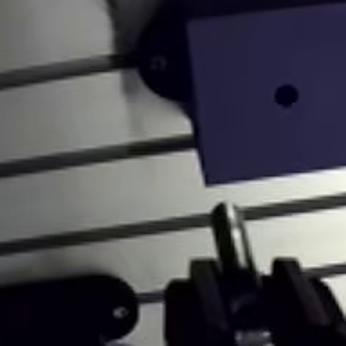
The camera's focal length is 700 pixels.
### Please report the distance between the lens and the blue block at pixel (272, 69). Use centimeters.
The camera is 27.4 cm from the blue block at pixel (272, 69).

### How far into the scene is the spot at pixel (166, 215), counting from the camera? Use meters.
About 0.386 m from the camera.

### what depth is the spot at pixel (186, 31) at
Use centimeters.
26.5 cm or so.

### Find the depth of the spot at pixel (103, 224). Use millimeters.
Its depth is about 385 mm.

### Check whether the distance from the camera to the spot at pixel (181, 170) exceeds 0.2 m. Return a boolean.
True

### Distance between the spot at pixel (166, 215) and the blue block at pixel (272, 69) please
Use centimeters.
I'd say 13.7 cm.

